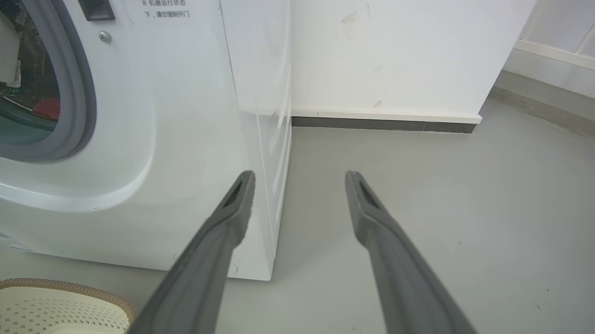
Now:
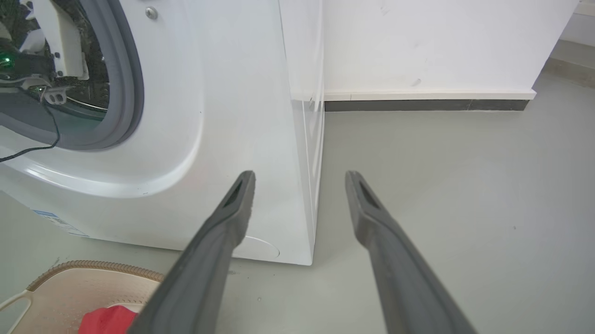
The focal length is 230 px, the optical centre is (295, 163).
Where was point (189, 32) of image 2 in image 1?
[141, 56]
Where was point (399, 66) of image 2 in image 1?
[361, 88]
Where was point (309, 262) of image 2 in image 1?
[268, 278]
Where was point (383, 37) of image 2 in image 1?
[347, 61]
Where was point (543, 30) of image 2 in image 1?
[487, 63]
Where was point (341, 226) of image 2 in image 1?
[303, 240]
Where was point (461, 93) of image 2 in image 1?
[417, 116]
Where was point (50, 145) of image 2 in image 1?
out of view
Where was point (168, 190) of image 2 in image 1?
[120, 205]
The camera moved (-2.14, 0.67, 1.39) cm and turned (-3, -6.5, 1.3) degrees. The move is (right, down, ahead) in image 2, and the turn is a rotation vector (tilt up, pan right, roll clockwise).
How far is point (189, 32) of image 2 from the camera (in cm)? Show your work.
In image 1: (141, 56)
Lens distortion: small
Corrected for the turn = (141, 56) rotated by (3, 6.5, -1.3) degrees = (171, 52)
Disparity in y = 52 − 32 = 20 px
Pixels from centre = 52 − 163 = -111 px
Depth = (focal length × move down − pixels from centre × move ahead) / disparity = (230 × 0.67 − (-111) × 1.39) / 20 = (154.1 − (-154.29)) / 20 = 308.39 / 20 = 15.4 cm
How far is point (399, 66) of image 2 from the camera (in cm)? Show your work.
In image 1: (361, 88)
Lens distortion: small
Corrected for the turn = (361, 88) rotated by (3, 6.5, -1.3) degrees = (390, 69)
Disparity in x = 390 − 399 = -9 px, too small to triangulate
Depth by eye ≈ 70.2 cm
